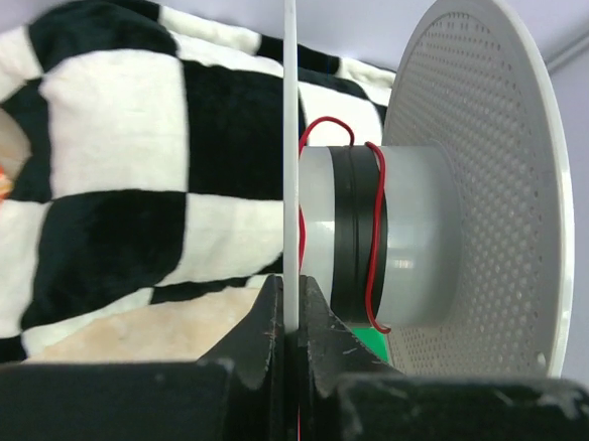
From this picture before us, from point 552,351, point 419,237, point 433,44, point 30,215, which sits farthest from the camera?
point 30,215

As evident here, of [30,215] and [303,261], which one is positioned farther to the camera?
[30,215]

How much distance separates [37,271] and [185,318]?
194 millimetres

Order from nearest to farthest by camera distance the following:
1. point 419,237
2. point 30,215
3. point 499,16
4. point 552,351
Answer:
point 552,351, point 499,16, point 419,237, point 30,215

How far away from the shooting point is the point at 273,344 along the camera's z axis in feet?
0.294

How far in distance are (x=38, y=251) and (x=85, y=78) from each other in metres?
0.178

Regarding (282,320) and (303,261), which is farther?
(303,261)

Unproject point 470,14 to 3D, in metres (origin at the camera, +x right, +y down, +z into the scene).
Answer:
(0.059, -0.069, 0.145)

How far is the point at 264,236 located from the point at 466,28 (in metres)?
0.380

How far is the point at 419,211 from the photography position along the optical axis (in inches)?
6.11

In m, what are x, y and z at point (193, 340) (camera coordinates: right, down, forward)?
(-0.130, 0.154, 0.553)

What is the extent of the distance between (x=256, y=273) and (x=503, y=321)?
0.493 metres

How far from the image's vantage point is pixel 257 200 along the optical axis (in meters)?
0.486

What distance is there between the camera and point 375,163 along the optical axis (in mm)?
164

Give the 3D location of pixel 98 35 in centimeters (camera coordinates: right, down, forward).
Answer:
(-20.4, -19.2, 45.2)

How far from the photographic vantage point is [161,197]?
42.8 cm

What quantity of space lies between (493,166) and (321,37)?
57.6 cm

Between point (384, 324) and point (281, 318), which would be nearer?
point (281, 318)

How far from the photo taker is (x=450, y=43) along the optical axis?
0.525ft

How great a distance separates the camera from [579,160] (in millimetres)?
779

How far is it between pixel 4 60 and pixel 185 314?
34.9cm

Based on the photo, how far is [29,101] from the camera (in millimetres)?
471

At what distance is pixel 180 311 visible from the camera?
56.1 centimetres
